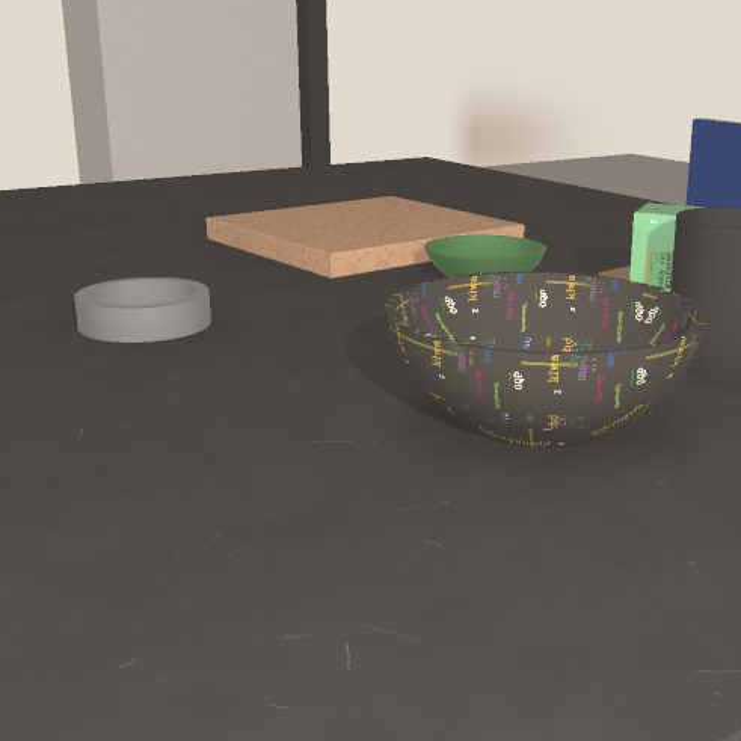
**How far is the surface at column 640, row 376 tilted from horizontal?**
71 deg

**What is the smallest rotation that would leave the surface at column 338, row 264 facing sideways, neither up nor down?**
0 deg

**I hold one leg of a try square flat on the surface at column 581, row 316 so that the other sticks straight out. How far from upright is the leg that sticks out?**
63 deg

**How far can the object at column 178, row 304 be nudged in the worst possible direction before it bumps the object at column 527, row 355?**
203 mm

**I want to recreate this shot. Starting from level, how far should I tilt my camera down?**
18 deg

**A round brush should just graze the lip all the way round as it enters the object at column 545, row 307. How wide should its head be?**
168 mm

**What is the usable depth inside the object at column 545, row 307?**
61 mm

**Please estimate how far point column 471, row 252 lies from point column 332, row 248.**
122 mm

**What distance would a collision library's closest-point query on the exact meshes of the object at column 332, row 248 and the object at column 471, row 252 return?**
36 mm

